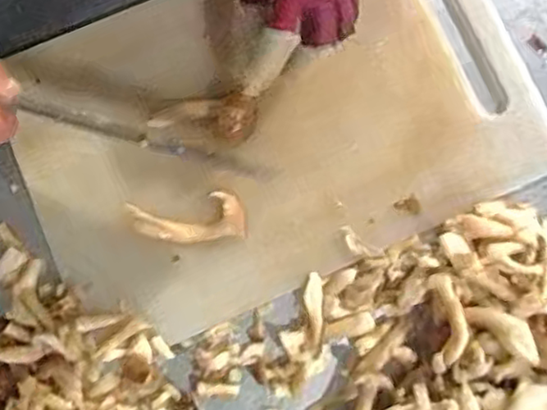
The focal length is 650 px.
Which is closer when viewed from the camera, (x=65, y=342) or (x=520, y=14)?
(x=65, y=342)

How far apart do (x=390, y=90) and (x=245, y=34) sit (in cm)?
12.2

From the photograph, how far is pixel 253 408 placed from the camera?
1.605ft

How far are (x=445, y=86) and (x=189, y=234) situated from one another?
0.230 m

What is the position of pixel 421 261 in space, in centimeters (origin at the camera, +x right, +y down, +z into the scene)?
(10.8, 3.9, 48.8)

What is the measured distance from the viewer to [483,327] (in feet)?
1.576

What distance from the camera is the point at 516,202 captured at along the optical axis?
506mm

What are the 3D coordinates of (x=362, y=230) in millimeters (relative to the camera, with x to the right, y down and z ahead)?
(66, 17, 495)

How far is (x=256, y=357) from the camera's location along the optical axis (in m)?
0.488

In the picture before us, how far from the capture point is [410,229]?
499 millimetres

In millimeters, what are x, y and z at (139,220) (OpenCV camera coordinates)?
(-98, 10, 476)

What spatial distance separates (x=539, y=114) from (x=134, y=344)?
354 mm

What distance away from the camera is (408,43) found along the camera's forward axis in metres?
0.507

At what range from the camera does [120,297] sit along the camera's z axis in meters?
0.480

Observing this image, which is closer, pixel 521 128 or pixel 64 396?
pixel 64 396

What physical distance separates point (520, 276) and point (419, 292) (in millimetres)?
71

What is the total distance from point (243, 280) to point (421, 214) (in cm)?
14.2

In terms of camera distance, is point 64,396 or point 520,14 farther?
point 520,14

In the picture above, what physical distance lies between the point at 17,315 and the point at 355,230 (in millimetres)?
251

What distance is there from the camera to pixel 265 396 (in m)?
0.489

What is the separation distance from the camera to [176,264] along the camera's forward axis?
48.4cm
